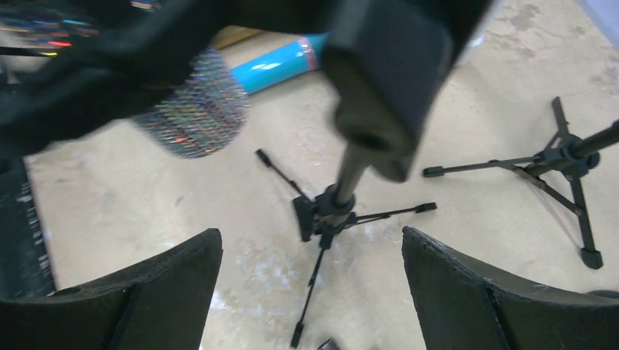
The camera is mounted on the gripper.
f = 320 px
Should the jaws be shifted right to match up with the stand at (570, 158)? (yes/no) yes
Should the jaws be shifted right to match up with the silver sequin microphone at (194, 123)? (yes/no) no
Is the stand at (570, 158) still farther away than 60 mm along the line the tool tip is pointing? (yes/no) yes
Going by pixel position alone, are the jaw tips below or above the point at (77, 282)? above
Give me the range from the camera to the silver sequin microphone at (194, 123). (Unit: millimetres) 99 mm
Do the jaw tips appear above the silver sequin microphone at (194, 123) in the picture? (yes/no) no
